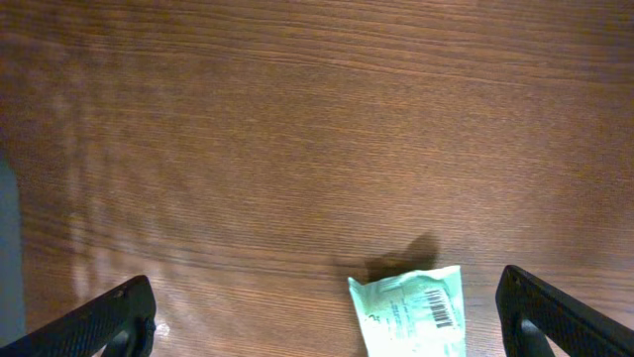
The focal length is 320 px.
If you cut the photo in half but wanted to keep the barcode, which half would you keep, left or right?
Answer:
right
Suppose the barcode gets nudged to the right in the picture; would it end up more centred?
Answer:
no
